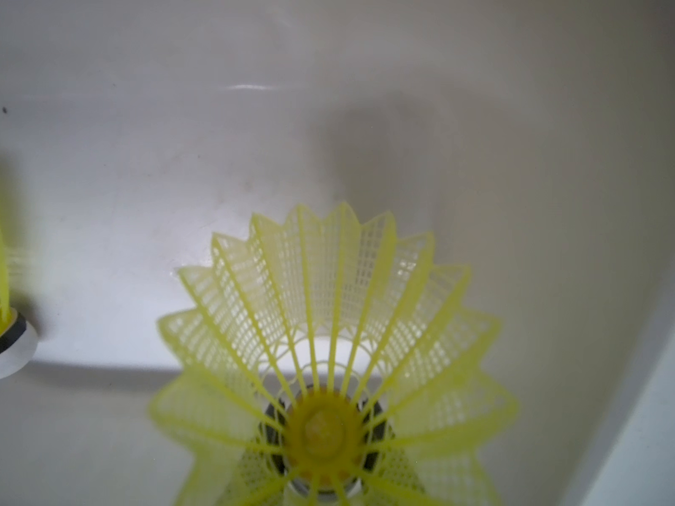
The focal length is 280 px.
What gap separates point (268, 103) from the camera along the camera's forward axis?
0.091 m

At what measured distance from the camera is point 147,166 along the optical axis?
9.8 cm

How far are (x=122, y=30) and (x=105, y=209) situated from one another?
58 millimetres

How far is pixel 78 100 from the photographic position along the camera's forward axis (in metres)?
0.089

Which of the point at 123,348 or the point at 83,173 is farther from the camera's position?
the point at 123,348

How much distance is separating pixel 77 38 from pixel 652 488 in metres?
0.330

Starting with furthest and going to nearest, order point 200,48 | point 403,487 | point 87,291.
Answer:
point 87,291 → point 200,48 → point 403,487

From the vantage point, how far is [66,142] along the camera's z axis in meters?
0.094

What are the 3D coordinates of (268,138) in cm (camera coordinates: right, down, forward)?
(-2.4, -3.6, 9.5)

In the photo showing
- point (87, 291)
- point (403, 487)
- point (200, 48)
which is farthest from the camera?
point (87, 291)

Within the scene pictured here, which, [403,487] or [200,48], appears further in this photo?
[200,48]

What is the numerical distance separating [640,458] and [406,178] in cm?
19.5

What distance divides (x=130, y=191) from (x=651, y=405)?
25.0 cm

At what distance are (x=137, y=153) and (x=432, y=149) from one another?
0.103 meters

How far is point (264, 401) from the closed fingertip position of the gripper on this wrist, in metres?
0.019

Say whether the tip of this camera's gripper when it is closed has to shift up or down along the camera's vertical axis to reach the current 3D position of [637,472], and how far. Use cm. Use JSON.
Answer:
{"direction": "down", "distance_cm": 6.2}

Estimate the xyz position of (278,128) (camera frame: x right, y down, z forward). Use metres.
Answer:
(-0.020, -0.039, 0.094)

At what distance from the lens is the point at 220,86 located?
3.50 inches

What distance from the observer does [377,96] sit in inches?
3.57

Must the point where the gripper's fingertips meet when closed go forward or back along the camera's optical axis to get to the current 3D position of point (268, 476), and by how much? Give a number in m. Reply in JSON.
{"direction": "back", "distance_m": 0.025}

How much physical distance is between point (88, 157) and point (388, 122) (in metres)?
0.107

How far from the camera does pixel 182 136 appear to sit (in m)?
0.094

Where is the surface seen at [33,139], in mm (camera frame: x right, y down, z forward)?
(-109, -38, 93)

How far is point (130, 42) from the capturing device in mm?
84

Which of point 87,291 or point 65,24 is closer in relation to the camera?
point 65,24

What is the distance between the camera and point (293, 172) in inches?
3.92

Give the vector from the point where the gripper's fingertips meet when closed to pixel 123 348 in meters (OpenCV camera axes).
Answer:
(-0.096, -0.008, 0.034)
